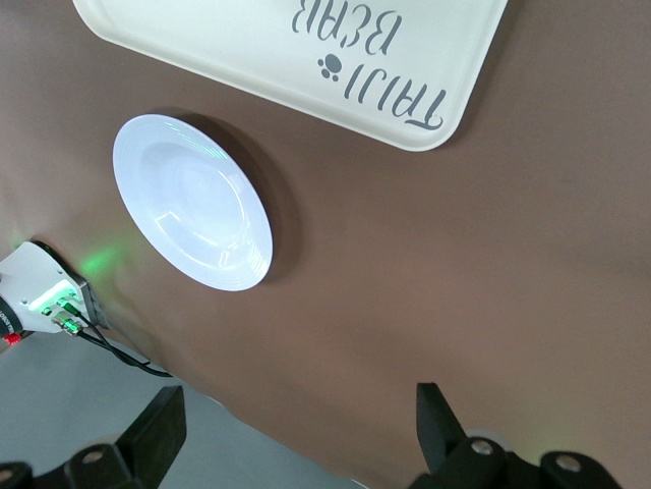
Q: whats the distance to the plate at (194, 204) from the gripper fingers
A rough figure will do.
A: Roughly 35 centimetres
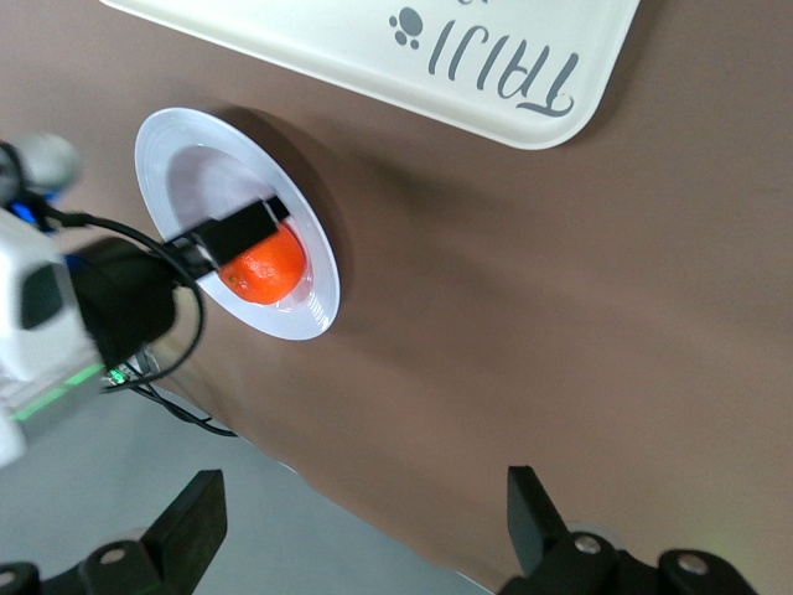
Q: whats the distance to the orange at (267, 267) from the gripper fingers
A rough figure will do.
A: Roughly 25 centimetres
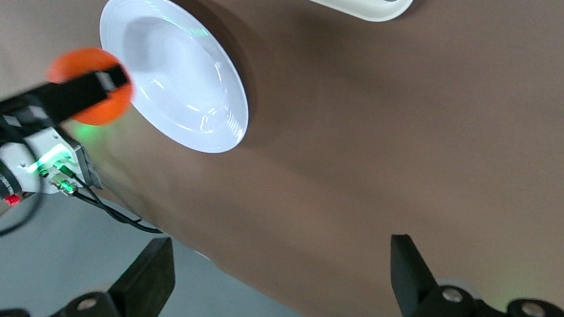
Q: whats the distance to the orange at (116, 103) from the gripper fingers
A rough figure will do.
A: Roughly 25 centimetres
